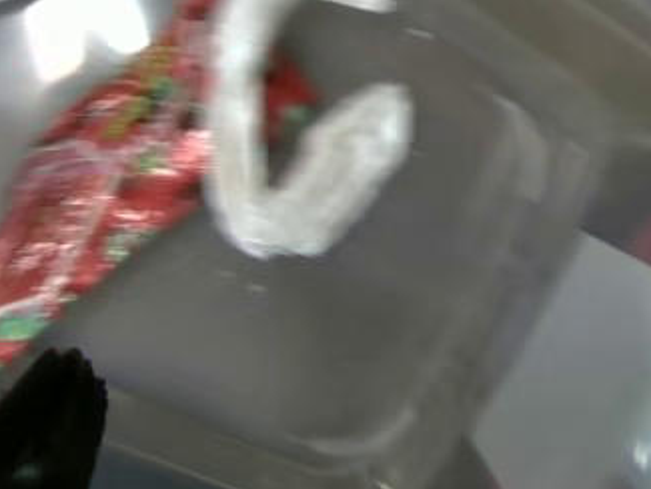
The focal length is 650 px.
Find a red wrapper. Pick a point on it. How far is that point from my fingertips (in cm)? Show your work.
Where the fingertips would meet: pixel (391, 382), depth: about 9.5 cm
Red wrapper: pixel (113, 169), depth: about 19.8 cm
Ahead = object depth - fingertip depth = 19.8 - 9.5 = 10.3 cm
Right of the fingertips: about -8.6 cm
Down from the fingertips: about -2.9 cm
Total distance = sqrt(ahead^2 + right^2 + down^2) = sqrt(10.3^2 + (-8.6)^2 + (-2.9)^2) = 13.7 cm
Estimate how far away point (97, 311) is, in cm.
21.7
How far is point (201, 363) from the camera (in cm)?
22.6
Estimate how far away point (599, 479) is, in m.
0.261
